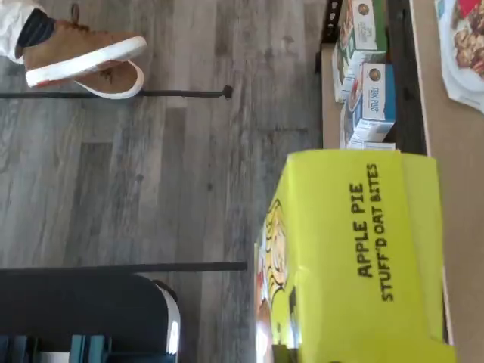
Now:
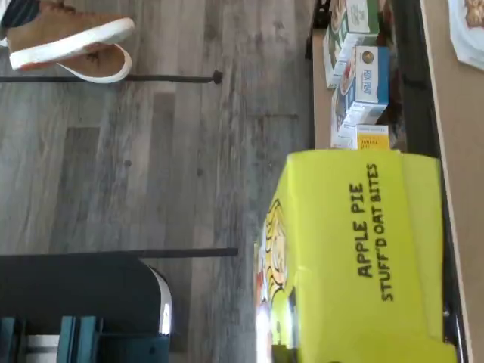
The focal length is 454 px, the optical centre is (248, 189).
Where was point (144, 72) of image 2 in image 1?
[156, 87]
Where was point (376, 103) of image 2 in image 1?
[383, 120]
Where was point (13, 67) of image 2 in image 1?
[30, 85]
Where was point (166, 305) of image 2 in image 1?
[174, 323]
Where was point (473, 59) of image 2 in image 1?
[463, 98]
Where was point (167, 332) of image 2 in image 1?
[174, 351]
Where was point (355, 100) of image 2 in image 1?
[362, 117]
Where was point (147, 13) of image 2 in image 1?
[159, 30]
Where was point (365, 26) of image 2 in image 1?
[373, 44]
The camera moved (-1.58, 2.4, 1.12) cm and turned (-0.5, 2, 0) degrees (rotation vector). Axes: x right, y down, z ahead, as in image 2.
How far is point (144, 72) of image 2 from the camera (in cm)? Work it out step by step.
Same point in image 1: (156, 87)
Lens distortion: small
Without the rotation = (156, 87) rotated by (0.5, -2, 0) degrees = (139, 82)
Parallax in y = 82 - 72 = 10 px
Pixels from centre = 82 - 189 = -107 px
Depth = (focal length * move down - pixels from centre * move ahead) / parallax = (454 * 2.4 - (-107) * 1.12) / 10 = (1089.6 - (-119.84)) / 10 = 1209.44 / 10 = 120.9 cm
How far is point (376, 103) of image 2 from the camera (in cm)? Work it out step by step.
Same point in image 1: (383, 120)
Lens distortion: small
Without the rotation = (383, 120) rotated by (0.5, -2, 0) degrees = (366, 117)
Parallax in y = 117 - 103 = 14 px
Pixels from centre = 117 - 189 = -72 px
Depth = (focal length * move down - pixels from centre * move ahead) / parallax = (454 * 2.4 - (-72) * 1.12) / 14 = (1089.6 - (-80.64)) / 14 = 1170.24 / 14 = 83.6 cm
